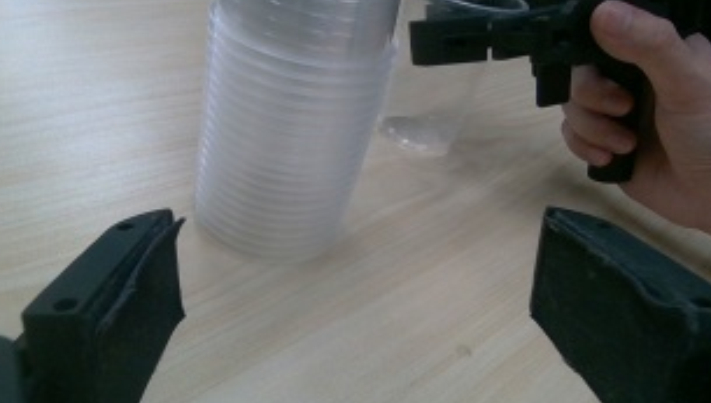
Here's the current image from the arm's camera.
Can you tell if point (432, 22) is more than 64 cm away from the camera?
Nope.
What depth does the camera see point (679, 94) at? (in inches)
~9.8 in.
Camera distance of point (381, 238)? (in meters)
~0.250 m.
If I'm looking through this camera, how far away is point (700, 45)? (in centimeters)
~25.4 cm.
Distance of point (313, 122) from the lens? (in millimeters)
~177 mm.
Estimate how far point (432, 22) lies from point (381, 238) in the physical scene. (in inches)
~4.4 in.
